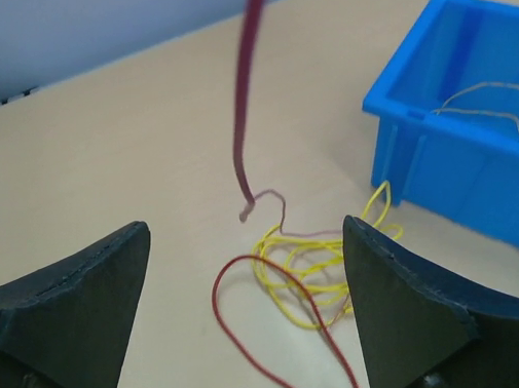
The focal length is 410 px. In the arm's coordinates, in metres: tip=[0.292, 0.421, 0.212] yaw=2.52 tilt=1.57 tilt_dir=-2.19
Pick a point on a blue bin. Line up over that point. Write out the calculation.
Blue bin: at (495, 163)
Spot straight below the gripper: (277, 366)
Error right in the image ≈ 0.151 m
Error up in the image ≈ 0.092 m
Image right, in the arm's axes = (cos(yaw), sin(yaw)) = (cos(2.52), sin(2.52)) = (-0.813, 0.582)
Image up, in the arm's axes = (-sin(yaw), cos(yaw)) = (-0.582, -0.813)
Move = error right * image right + error up * image up = 0.151 * (-0.813, 0.582) + 0.092 * (-0.582, -0.813) = (-0.176, 0.013) m
Target = tip + move = (0.292, 0.421) + (-0.176, 0.013) = (0.116, 0.434) m
Distance to move = sqrt((-0.176)^2 + 0.013^2) = 0.176 m
Lined up before the move (within 0.02 m)? 0.176 >= 0.02, so no
